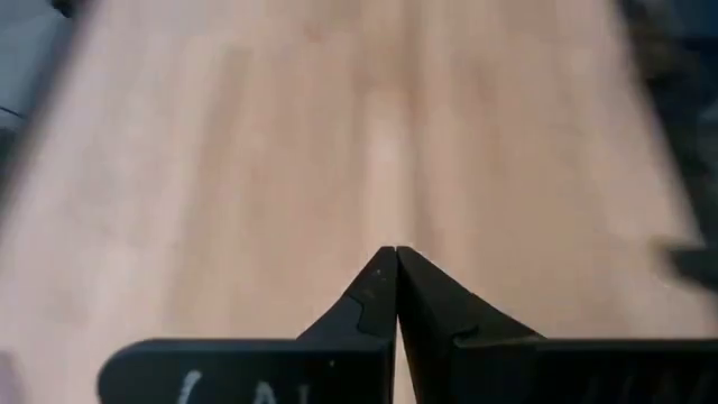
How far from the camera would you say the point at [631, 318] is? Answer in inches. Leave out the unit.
9.2
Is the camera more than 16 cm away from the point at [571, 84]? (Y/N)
Y
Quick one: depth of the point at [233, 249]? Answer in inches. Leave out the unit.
12.6
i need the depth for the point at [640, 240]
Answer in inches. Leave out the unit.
9.8
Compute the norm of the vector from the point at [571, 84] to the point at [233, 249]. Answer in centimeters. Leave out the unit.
32.1
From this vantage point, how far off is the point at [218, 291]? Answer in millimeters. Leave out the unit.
308
